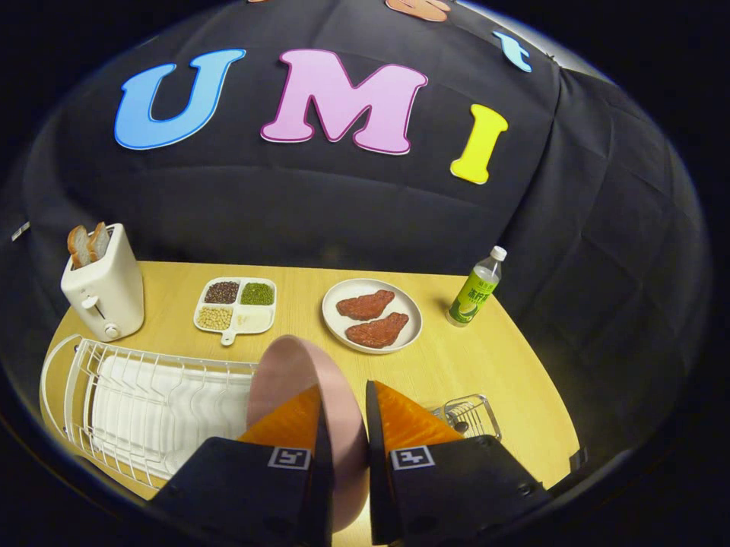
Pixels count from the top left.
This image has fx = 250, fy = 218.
> Along the viewing direction, how far away is pixel <322, 128>?
442 millimetres
> Give me the range from the camera to the white ribbed drip tray at pixel <165, 414>.
199 millimetres
> Between the white four-compartment dish at pixel <237, 306> and the round white plate at pixel <371, 315>, how much farther out is the latter?
66 millimetres
> Which of these is closer to the viewer: the wooden table at pixel <515, 380> or pixel <493, 339>?
The wooden table at pixel <515, 380>
> Estimate the distance from the camera to pixel <345, 451>.
75 millimetres
> distance the white ribbed drip tray at pixel <165, 414> and the round white plate at pixel <371, 315>
412 millimetres
